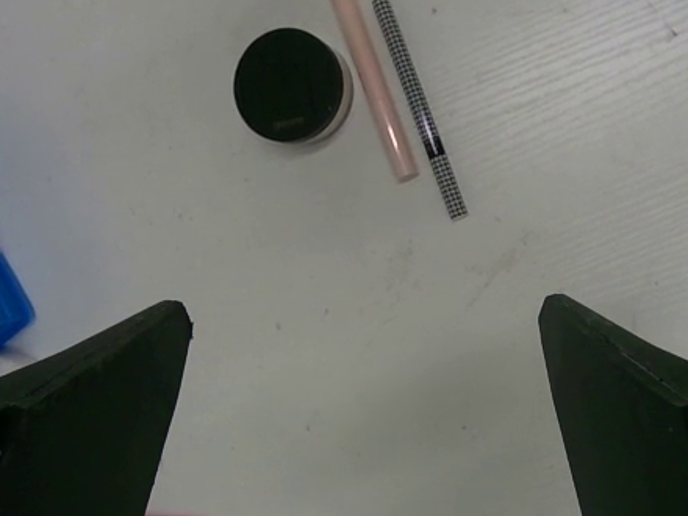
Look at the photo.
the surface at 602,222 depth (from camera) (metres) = 0.312
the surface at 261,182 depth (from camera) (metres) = 0.370
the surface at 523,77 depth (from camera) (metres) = 0.317
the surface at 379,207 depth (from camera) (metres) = 0.349
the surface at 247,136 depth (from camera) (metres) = 0.371
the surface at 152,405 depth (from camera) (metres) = 0.131
